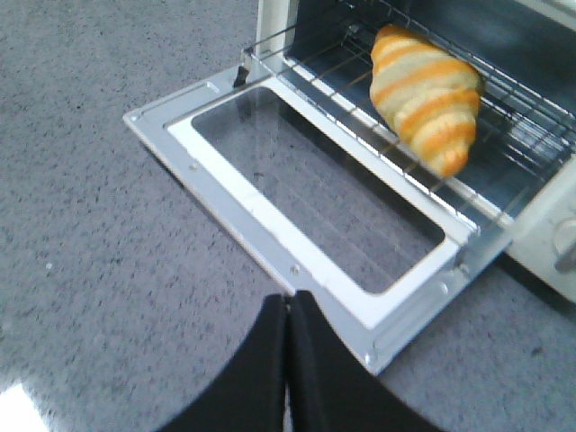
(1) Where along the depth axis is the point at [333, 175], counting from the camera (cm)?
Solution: around 39.3 cm
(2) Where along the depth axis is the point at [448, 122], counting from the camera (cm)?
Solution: around 31.1 cm
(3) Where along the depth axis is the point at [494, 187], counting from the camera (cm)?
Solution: around 35.7 cm
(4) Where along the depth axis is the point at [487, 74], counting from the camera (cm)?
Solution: around 43.5 cm
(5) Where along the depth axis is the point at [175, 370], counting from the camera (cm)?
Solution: around 27.9 cm
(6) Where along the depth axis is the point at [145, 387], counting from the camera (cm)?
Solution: around 27.0 cm
